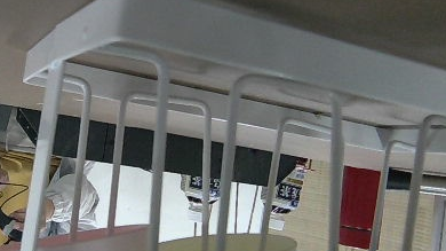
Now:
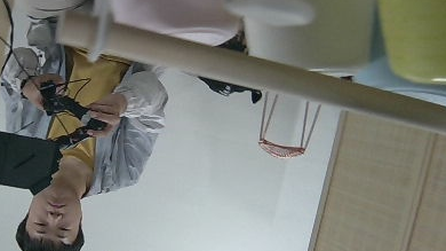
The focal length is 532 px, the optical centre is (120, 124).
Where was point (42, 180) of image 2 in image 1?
out of view
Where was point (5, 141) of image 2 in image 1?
out of view
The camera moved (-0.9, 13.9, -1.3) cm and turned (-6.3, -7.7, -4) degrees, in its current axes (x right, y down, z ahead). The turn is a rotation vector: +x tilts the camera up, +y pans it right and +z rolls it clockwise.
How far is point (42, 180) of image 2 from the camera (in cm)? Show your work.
Same point in image 1: out of view, so can't triangulate
Estimated depth ≈ 124.8 cm
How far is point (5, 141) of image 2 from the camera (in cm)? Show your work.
Same point in image 1: out of view, so can't triangulate
Estimated depth ≈ 120.9 cm
